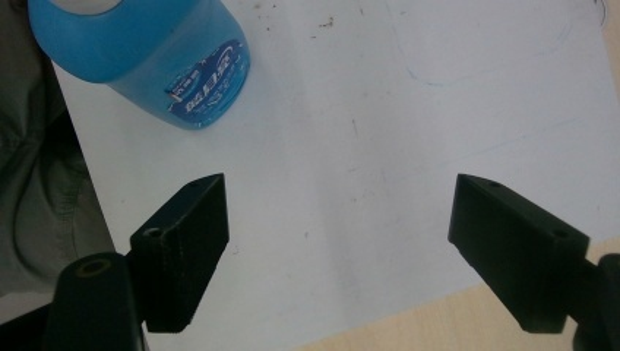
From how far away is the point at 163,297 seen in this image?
69 millimetres

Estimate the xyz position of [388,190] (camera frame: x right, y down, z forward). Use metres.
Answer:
(0.074, 0.015, 0.299)

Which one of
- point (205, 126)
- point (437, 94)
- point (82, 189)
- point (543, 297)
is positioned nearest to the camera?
point (543, 297)

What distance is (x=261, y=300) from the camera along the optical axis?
0.958 feet

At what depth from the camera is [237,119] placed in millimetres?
286

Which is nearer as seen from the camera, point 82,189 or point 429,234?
point 429,234

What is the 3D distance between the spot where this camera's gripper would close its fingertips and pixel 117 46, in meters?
0.098

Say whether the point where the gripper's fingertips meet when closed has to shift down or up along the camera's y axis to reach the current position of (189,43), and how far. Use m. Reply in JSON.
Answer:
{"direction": "up", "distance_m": 0.072}

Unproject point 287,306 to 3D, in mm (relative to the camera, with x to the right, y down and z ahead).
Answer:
(-20, 122, 294)

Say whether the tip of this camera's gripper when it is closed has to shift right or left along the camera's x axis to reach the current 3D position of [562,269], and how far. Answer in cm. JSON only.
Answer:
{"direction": "right", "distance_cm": 4.4}

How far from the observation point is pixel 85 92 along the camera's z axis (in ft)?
0.903

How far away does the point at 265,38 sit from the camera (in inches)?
11.26

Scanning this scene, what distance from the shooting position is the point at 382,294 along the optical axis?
0.988 ft

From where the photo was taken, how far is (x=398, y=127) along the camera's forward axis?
29.9 centimetres

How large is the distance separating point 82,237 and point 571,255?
1.539ft

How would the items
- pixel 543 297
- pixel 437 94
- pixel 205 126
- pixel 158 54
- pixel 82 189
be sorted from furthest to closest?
pixel 82 189 > pixel 437 94 > pixel 205 126 > pixel 158 54 > pixel 543 297

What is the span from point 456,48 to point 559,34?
10.6cm

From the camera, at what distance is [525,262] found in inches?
2.85

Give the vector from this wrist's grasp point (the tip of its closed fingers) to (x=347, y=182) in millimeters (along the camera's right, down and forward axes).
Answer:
(26, 0, 183)

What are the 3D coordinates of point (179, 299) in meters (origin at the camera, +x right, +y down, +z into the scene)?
(-0.029, 0.028, 0.071)

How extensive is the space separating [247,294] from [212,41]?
21.6 cm

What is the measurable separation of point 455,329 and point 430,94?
23.0 centimetres

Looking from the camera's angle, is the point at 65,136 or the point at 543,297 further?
the point at 65,136

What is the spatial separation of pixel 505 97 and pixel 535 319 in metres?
0.295

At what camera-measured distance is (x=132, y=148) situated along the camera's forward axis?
28.0 centimetres

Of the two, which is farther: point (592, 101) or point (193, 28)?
point (592, 101)

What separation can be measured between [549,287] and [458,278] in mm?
268
